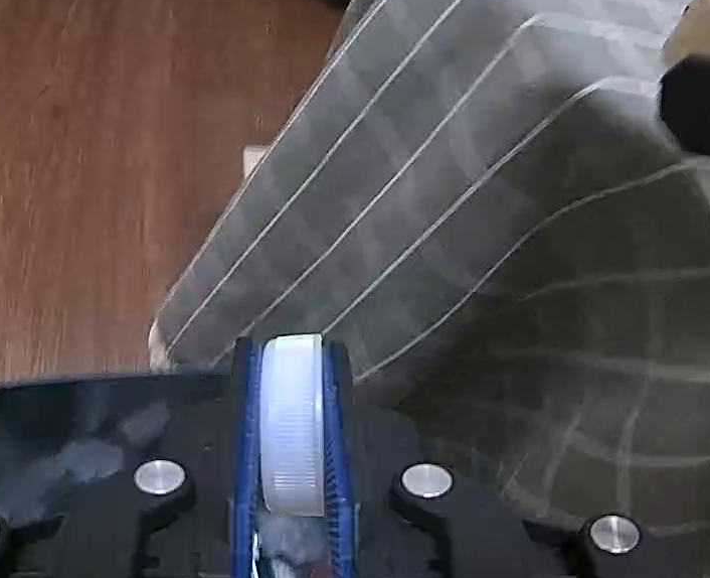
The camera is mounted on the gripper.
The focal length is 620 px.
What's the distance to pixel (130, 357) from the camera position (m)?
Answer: That's 0.642 m.
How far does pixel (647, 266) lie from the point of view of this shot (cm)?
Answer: It's 18.2 cm away.
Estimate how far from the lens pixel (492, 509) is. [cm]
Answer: The depth is 7.7 cm.
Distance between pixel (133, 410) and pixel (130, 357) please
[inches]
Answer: Around 11.1 in.
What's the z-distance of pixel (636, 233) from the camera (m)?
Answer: The camera is 0.182 m from pixel (636, 233).
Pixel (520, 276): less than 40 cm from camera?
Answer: Yes
